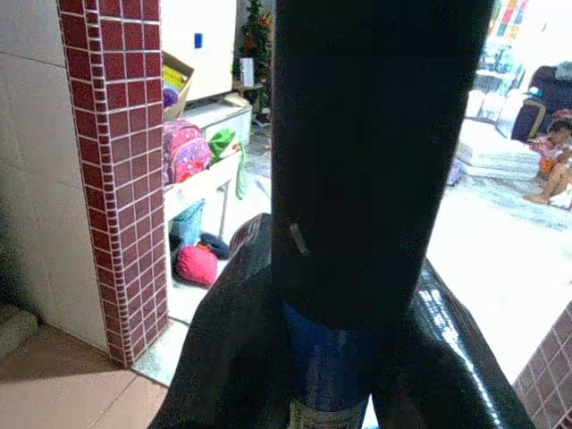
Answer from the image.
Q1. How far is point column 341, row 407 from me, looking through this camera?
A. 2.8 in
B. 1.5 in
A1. A. 2.8 in

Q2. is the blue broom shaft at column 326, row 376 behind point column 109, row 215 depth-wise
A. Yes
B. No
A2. B. No

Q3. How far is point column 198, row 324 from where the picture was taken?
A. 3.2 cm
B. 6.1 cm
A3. B. 6.1 cm

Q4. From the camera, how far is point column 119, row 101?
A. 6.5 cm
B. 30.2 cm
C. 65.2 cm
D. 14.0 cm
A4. C. 65.2 cm

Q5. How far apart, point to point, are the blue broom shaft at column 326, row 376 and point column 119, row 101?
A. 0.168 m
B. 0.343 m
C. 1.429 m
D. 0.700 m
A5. D. 0.700 m

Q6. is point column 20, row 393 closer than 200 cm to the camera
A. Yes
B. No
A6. A. Yes

